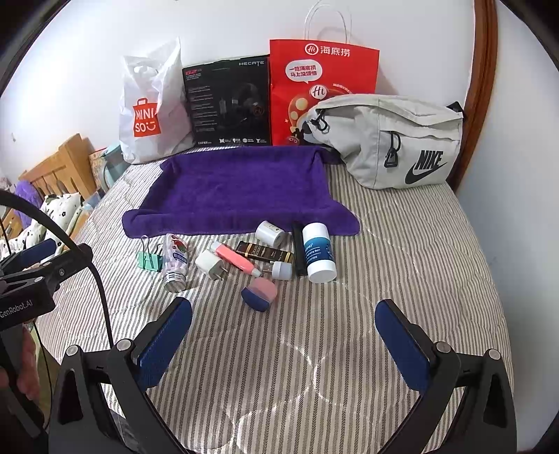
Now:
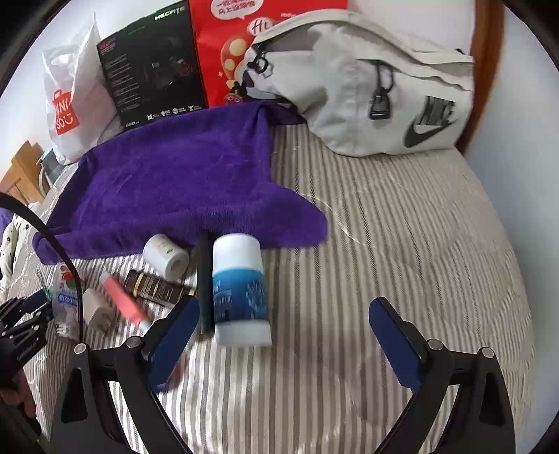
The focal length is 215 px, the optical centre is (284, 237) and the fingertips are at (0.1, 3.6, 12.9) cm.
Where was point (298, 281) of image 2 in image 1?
[345, 251]
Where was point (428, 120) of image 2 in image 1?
[422, 166]
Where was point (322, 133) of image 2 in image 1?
[355, 173]
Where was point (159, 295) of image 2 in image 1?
[266, 255]
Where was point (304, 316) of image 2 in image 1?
[349, 266]
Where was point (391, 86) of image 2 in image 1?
[399, 147]
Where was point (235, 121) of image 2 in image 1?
[297, 158]
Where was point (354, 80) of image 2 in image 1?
[377, 143]
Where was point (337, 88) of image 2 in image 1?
[367, 147]
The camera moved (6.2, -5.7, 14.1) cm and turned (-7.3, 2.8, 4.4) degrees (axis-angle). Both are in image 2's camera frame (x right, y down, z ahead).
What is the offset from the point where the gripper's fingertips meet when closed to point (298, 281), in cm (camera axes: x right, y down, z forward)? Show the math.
Match in image 1: (345, 251)
Lens distortion: small
Corrected for the turn = (345, 251) rotated by (7.3, -2.8, -4.4) degrees = (334, 219)
Parallax in y = 219 − 281 = -62 px
Pixels from centre = 219 − 237 = -18 px
Depth = (focal length × move down − pixels from centre × move ahead) ÷ parallax = (215 × (-5.7) − (-18) × 14.1) ÷ (-62) = (-1225.5 − (-253.8)) ÷ (-62) = -971.7 ÷ (-62) = 15.7 cm
Right of the camera = (x − centre x) × depth ÷ focal length = (298 − 284) × 15.7 ÷ 215 = 1.0 cm
Down from the camera = (y − centre y) × depth ÷ focal length = (281 − 237) × 15.7 ÷ 215 = 3.2 cm
From the fingertips = (right, down, depth) − fingertips = (1.0, 3.2, 15.7) − (0.1, 3.6, 12.9) = (0.9, -0.4, 2.8) cm
Between the fingers? no
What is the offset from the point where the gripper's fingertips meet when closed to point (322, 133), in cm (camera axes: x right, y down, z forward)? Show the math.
Match in image 1: (355, 173)
Lens distortion: too large to triangulate
Estimated depth ≈ 23.8 cm
Right of the camera ≈ 4.7 cm
Down from the camera ≈ -12.7 cm
From the fingertips = (right, down, depth) − fingertips = (4.7, -12.7, 23.8) − (0.1, 3.6, 12.9) = (4.6, -16.3, 10.9) cm
Between the fingers? no
